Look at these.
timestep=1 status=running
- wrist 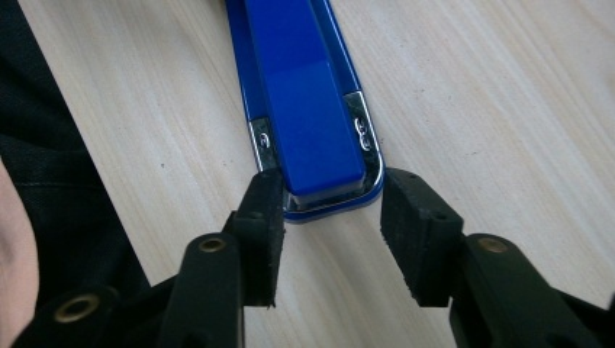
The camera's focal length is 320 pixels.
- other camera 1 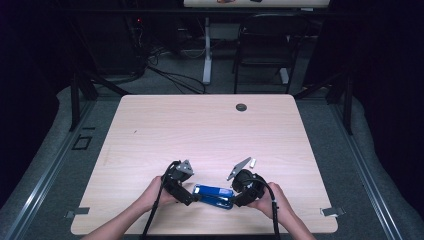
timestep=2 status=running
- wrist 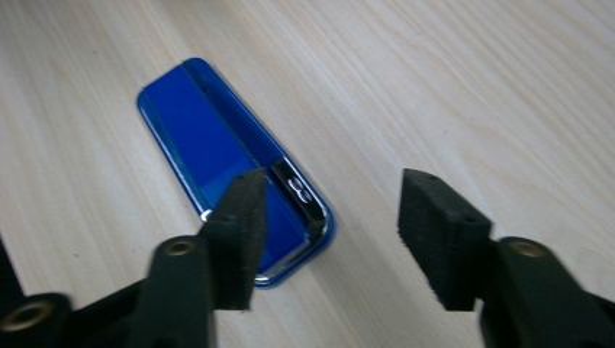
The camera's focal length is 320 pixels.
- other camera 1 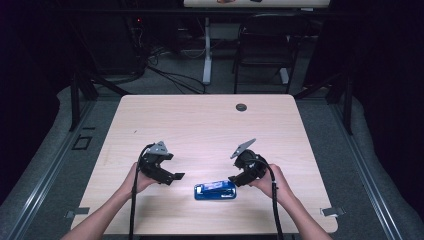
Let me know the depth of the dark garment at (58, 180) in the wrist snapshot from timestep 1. Its depth is about 17.9cm.
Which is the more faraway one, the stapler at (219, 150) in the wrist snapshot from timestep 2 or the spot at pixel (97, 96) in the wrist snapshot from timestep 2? The spot at pixel (97, 96) in the wrist snapshot from timestep 2, by depth.
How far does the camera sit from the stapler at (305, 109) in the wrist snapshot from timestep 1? I'd estimate 10.2cm.
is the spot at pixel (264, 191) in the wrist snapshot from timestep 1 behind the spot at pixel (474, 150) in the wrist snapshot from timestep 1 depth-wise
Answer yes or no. No.
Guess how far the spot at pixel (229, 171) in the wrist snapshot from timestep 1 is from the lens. Around 15.8cm.
